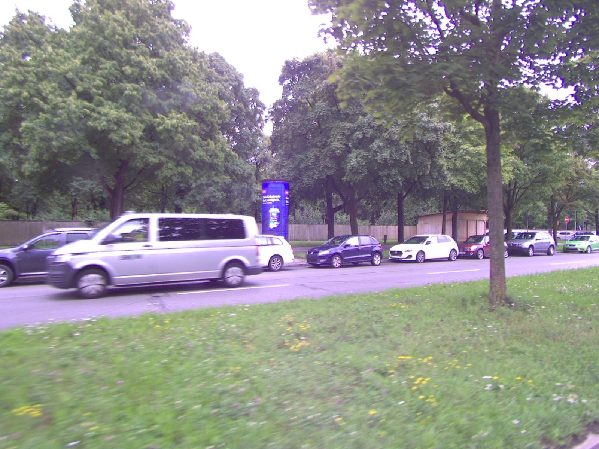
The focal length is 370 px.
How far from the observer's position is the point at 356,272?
505 inches

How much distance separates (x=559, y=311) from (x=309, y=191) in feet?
66.9

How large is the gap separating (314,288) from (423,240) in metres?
12.7

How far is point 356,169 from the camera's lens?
18332mm

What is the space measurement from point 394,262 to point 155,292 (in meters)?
11.6

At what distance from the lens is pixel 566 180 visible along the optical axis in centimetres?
3330

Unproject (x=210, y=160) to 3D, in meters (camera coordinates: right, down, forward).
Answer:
(-4.65, -3.20, 19.15)

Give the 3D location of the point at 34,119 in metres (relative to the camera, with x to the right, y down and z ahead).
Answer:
(-10.15, -3.85, 13.87)

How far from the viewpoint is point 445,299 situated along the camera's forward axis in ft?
20.6

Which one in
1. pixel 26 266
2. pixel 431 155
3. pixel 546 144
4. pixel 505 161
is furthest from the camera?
pixel 505 161

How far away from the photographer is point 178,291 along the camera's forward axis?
8966 mm

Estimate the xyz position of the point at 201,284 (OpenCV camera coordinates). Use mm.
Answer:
(-2667, 1565, 9891)

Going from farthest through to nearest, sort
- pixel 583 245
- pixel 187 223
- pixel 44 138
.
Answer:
pixel 583 245, pixel 44 138, pixel 187 223

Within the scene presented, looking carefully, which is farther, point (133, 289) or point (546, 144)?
point (133, 289)

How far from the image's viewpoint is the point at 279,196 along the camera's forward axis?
18547 mm

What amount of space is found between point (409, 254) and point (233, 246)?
12.1 m

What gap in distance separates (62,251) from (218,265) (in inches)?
210

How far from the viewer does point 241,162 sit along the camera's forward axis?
132 feet

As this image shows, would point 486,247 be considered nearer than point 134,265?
Yes

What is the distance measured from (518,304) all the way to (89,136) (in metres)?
17.3

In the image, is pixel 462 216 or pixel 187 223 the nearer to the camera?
pixel 187 223

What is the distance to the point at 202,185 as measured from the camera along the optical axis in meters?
36.4

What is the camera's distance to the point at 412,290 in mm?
7245
